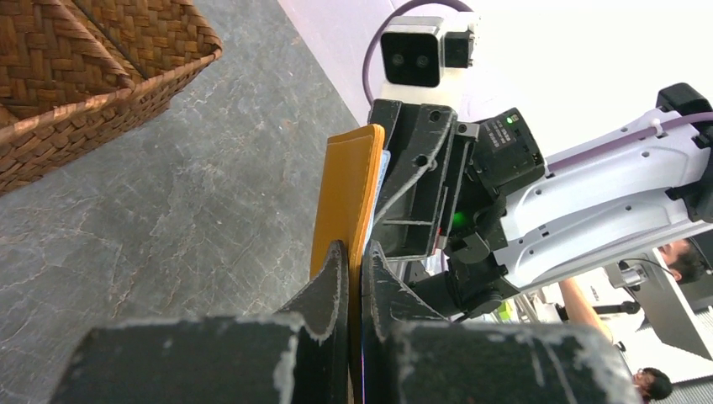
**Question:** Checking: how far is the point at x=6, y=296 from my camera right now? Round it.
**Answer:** 17 centimetres or so.

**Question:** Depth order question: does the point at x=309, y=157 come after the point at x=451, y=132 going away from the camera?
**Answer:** yes

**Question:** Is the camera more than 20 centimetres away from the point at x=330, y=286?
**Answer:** no

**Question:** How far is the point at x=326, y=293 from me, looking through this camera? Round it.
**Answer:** Close to 9 centimetres.

